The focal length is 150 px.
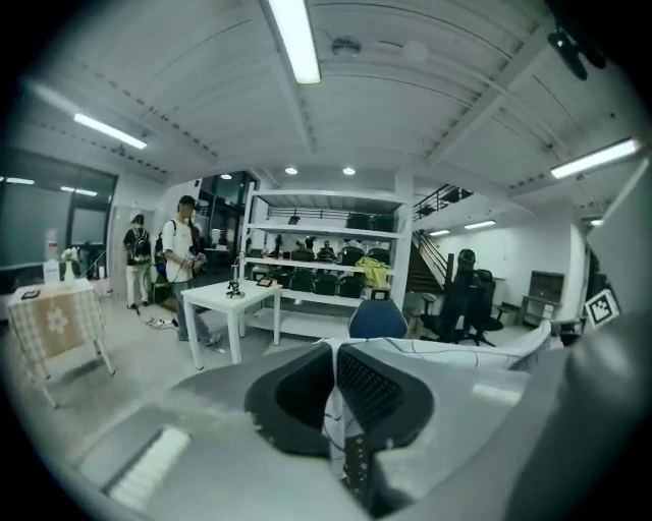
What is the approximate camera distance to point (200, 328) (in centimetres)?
135.4

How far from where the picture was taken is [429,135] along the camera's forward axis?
141.6cm

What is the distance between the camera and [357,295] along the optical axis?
5.997ft

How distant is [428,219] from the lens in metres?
4.96

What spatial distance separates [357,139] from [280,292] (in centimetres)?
230.7

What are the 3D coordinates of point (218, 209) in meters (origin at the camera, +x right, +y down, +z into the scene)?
(-4.017, -2.024, 4.671)

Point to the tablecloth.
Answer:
(448,350)

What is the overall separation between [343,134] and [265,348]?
9.504 feet

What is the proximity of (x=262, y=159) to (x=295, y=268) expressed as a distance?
1.94 m

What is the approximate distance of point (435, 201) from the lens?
15.483 feet

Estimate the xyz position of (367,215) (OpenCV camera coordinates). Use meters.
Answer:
(0.448, -0.591, 1.746)

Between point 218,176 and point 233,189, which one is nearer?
point 218,176

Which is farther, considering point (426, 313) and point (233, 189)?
point (233, 189)

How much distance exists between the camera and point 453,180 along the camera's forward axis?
1.87 metres

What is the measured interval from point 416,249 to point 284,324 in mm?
5438

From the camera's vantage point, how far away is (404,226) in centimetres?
164.1

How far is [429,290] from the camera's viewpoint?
4.05 meters

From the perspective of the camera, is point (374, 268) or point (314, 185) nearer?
point (374, 268)
